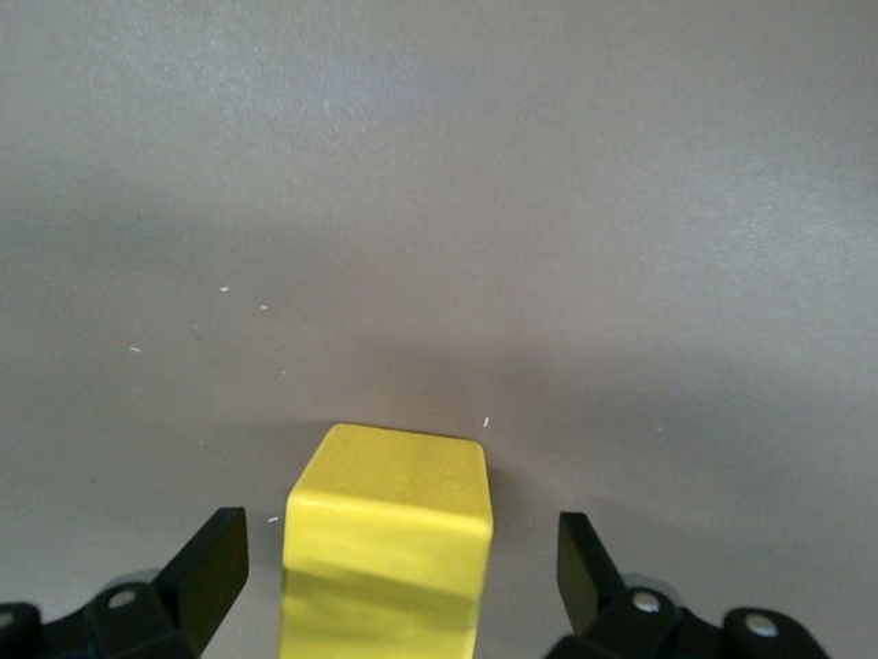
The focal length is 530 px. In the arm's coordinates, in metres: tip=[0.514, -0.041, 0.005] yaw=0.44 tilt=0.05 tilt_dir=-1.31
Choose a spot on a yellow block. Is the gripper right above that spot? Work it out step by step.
Yellow block: at (388, 532)
Spot straight below the gripper: (407, 525)
Error right in the image ≈ -0.001 m
Error up in the image ≈ 0.021 m
Image right, in the arm's axes = (cos(yaw), sin(yaw)) = (cos(0.44), sin(0.44)) = (0.905, 0.426)
Image up, in the arm's axes = (-sin(yaw), cos(yaw)) = (-0.426, 0.905)
Move = error right × image right + error up × image up = -0.001 × (0.905, 0.426) + 0.021 × (-0.426, 0.905) = (-0.010, 0.019) m
Target = tip + move = (0.514, -0.041) + (-0.010, 0.019) = (0.504, -0.022) m
Distance to move = √((-0.010)² + 0.019²) = 0.021 m
Lined up (within 0.02 m)? 0.021 ≥ 0.02, so no
